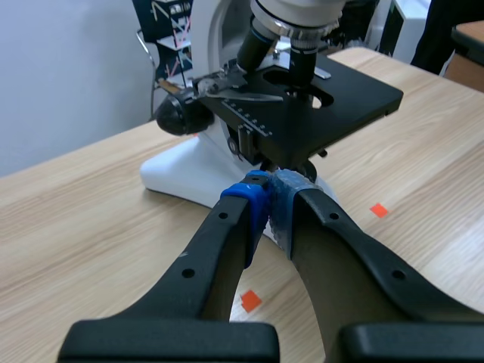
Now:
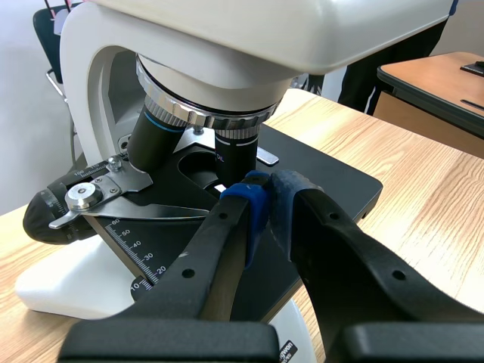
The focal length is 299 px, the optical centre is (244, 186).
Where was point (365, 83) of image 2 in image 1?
[441, 46]
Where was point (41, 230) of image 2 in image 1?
[168, 120]
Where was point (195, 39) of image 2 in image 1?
out of view
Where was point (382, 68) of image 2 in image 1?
[458, 28]
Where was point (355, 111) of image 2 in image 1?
[420, 70]
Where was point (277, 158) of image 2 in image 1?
[329, 74]
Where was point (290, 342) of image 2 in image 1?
hidden
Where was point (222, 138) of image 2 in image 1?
[295, 48]
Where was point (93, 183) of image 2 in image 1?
[213, 79]
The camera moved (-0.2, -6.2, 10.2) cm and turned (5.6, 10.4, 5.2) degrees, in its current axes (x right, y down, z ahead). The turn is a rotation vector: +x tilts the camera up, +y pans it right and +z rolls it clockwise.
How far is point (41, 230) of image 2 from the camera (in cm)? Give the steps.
Match in image 1: (168, 120)
Lens distortion: small
Without the rotation = (168, 120) rotated by (-5.6, -10.4, -5.2) degrees = (104, 157)
Shift in y = 157 - 230 = -73 px
Pixels from centre = 157 - 186 = -29 px
Depth = (focal length × move down - pixels from centre × move ahead) / shift = (299 × (-6.2) - (-29) × 10.2) / (-73) = (-1853.8 - (-295.8)) / (-73) = -1558 / (-73) = 21.3 cm
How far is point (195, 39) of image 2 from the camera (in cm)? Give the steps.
Match in image 1: out of view, so can't triangulate
Depth by eye ≈ 9.0 cm
